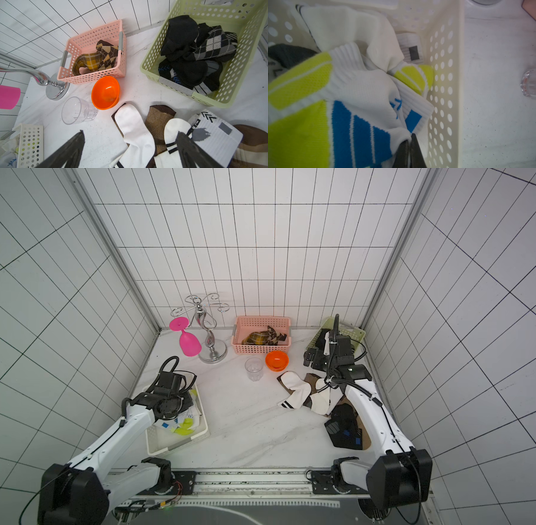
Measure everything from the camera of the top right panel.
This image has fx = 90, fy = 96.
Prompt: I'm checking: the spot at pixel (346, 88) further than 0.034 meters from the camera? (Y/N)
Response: Y

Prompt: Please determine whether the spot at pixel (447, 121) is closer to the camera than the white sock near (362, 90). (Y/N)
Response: N

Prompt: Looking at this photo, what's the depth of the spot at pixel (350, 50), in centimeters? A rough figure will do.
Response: 10 centimeters

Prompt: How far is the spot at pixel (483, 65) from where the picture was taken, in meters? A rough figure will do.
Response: 0.20 meters

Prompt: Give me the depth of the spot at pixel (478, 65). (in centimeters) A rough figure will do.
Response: 19 centimeters

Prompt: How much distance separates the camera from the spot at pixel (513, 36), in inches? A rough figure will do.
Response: 8 inches

